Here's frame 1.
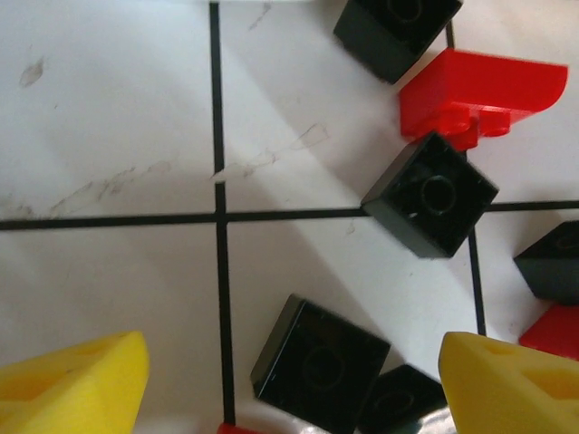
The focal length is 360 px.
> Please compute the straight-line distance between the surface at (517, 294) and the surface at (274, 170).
11 centimetres
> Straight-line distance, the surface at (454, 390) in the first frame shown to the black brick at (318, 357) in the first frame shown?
4 centimetres
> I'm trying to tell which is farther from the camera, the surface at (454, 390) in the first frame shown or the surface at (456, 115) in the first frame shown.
the surface at (456, 115) in the first frame shown
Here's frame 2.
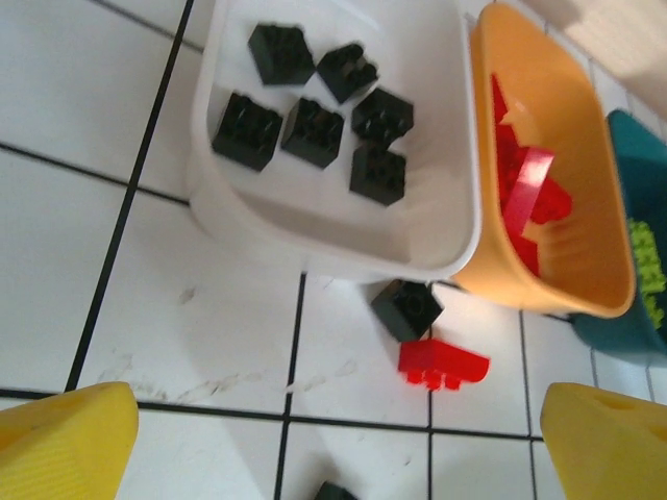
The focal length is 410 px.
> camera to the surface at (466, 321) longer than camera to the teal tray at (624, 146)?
no
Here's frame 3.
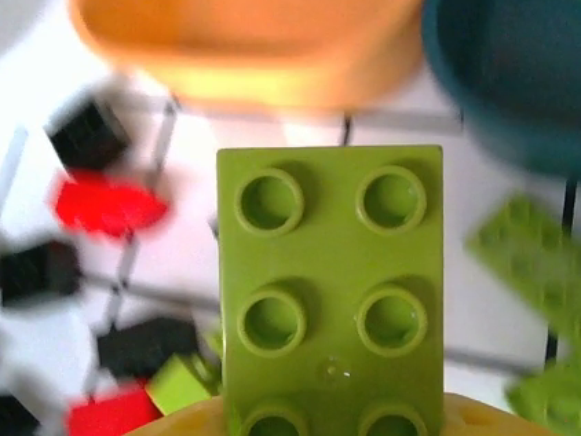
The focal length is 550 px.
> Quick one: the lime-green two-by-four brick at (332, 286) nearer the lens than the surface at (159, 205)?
yes
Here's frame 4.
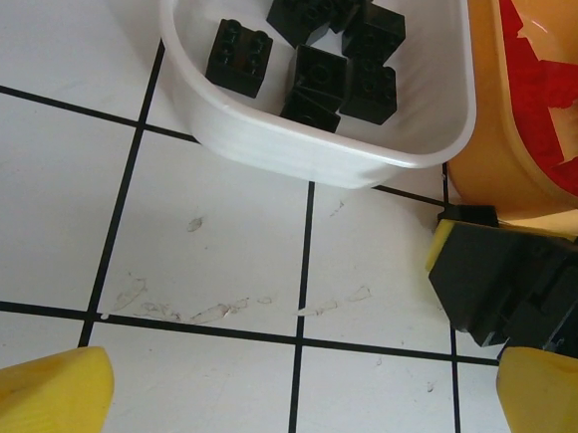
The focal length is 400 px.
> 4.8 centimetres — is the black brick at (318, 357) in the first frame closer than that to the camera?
no
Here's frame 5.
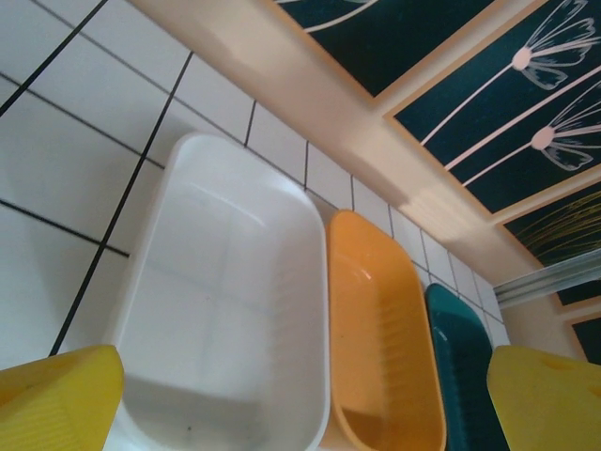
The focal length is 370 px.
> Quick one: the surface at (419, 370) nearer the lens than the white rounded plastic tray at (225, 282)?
no
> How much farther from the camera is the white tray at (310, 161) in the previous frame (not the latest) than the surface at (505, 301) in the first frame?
5 centimetres
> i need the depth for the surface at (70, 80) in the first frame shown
12 centimetres
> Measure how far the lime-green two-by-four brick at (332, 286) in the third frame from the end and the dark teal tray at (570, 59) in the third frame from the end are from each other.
21 centimetres
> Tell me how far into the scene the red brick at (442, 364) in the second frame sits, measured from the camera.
24 centimetres
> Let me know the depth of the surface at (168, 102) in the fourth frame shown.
22 centimetres
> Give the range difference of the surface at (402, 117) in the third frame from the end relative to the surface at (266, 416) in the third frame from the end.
17 centimetres
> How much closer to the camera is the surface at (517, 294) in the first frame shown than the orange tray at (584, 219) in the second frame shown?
21 centimetres
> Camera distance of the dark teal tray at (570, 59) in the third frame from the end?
23 centimetres
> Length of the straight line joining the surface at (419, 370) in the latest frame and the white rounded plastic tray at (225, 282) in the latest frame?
23 centimetres
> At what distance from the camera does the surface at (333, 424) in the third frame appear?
7 centimetres
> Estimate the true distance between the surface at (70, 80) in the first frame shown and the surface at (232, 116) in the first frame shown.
6 centimetres
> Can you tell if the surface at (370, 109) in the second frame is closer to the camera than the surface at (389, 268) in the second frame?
no
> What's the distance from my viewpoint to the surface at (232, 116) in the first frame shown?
13 centimetres
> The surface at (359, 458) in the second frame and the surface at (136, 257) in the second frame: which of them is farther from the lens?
the surface at (359, 458) in the second frame
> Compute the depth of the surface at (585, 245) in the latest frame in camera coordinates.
76 centimetres
